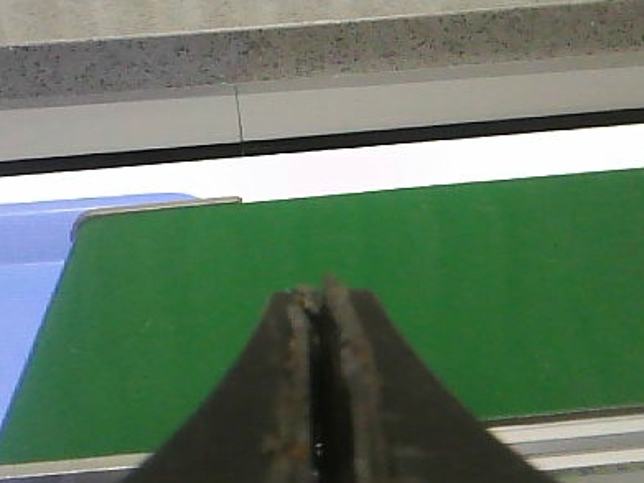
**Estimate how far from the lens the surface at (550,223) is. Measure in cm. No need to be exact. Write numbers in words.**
Thirty-five centimetres

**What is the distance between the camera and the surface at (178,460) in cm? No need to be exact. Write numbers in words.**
Seven centimetres

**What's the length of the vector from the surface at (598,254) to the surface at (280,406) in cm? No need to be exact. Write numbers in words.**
Twenty-seven centimetres

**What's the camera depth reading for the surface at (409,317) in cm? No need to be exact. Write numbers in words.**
Thirty centimetres

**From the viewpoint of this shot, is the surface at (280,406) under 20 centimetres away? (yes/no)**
Yes

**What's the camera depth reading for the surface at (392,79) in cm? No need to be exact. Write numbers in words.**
Fifty-five centimetres

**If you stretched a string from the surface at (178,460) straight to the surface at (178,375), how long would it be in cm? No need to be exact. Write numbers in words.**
Twenty-two centimetres

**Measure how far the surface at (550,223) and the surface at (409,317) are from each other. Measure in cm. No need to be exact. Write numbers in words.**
Nine centimetres

